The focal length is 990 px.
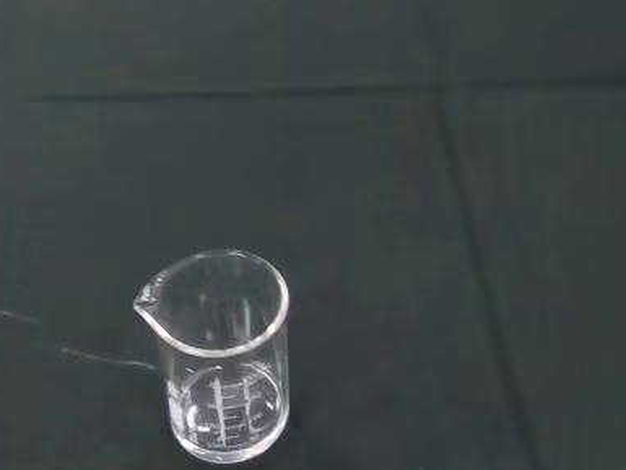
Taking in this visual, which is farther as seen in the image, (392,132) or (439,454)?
(392,132)

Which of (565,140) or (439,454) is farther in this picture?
(565,140)

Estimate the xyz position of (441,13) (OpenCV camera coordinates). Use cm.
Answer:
(11.1, -19.2, 84.7)

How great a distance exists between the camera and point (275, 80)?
0.779 meters

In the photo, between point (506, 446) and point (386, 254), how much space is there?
155mm

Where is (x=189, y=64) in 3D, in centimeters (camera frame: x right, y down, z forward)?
(-9.9, -13.7, 79.4)

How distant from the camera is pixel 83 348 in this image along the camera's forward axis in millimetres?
593

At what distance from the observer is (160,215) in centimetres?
67.2

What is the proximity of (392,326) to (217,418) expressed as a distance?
0.136 meters

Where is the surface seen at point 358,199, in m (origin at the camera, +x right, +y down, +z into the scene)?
(0.031, -0.025, 0.680)

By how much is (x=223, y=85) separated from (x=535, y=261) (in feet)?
0.941

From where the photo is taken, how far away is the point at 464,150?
71.7cm

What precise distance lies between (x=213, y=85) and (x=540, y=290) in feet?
1.013

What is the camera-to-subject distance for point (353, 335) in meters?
0.596

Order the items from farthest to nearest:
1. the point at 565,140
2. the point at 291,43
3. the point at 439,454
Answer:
the point at 291,43
the point at 565,140
the point at 439,454

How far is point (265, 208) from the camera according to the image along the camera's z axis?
0.675 m

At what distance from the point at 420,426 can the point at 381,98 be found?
299mm

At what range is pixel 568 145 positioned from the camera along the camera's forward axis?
0.719 metres

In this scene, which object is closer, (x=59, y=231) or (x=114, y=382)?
(x=114, y=382)

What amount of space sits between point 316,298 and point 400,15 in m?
0.330

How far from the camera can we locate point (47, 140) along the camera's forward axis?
2.389 feet

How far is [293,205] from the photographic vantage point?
677mm

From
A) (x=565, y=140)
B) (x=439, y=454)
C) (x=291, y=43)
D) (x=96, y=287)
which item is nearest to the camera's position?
(x=439, y=454)
